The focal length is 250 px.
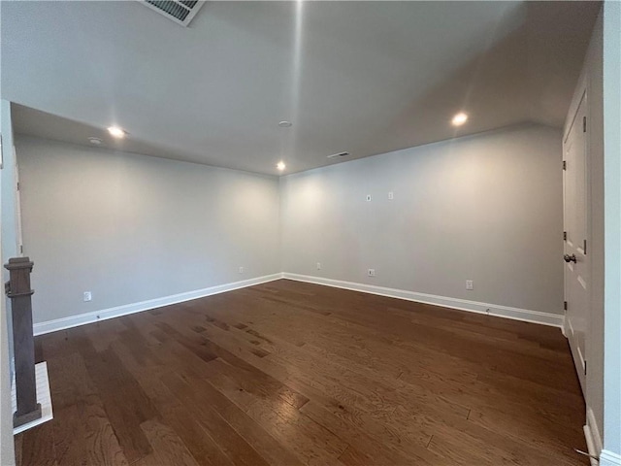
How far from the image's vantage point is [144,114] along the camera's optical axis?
2490 millimetres

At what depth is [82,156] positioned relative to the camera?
332 centimetres

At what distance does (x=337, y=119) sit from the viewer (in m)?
2.79

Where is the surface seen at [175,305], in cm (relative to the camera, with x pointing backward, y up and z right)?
(-399, -117, -219)

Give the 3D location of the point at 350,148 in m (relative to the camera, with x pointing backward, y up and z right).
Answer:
(-3.86, 1.33, 0.63)

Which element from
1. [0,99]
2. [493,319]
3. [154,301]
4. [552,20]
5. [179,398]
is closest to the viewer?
[552,20]

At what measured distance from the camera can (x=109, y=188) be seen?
3537 mm

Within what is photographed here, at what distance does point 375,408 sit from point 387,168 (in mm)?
3535

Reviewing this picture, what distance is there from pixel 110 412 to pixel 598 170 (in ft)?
10.8

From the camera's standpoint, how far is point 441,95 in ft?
7.49

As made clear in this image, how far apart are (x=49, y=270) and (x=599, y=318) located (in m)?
5.09

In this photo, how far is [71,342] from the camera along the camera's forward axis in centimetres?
275

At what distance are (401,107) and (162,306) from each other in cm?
435

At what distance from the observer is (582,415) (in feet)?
5.10

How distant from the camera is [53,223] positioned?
3.11 meters

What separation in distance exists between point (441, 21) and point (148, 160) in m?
4.13

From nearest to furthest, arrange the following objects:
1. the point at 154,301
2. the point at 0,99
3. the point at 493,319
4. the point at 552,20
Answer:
1. the point at 552,20
2. the point at 0,99
3. the point at 493,319
4. the point at 154,301

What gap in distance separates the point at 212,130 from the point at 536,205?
3.97m

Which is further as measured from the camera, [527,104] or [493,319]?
[493,319]

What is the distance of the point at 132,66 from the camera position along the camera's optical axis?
1770mm

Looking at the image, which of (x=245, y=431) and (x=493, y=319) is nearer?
(x=245, y=431)

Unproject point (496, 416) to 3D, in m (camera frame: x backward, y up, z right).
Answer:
(-1.57, -1.17, 1.18)

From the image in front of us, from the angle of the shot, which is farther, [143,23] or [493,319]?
[493,319]
